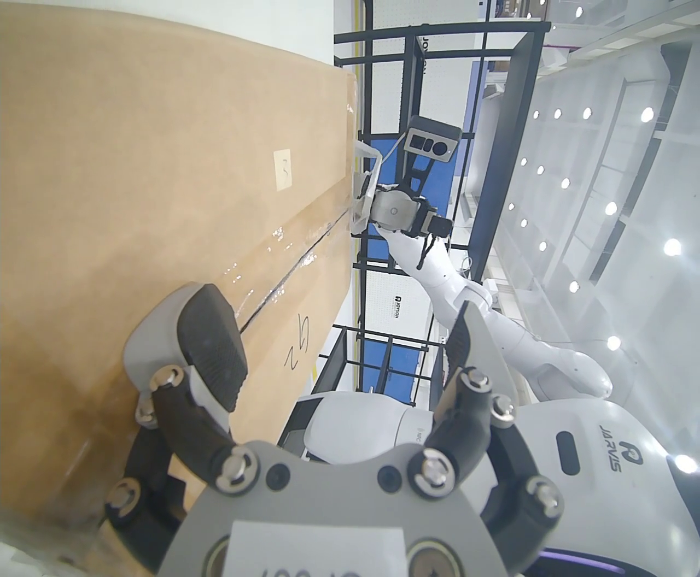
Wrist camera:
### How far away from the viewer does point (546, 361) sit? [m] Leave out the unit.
0.533

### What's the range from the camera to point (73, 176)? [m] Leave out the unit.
0.060

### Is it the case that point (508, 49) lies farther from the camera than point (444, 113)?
no

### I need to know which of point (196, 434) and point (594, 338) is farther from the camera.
point (594, 338)

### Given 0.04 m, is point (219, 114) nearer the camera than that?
no

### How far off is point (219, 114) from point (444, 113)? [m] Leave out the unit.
3.106

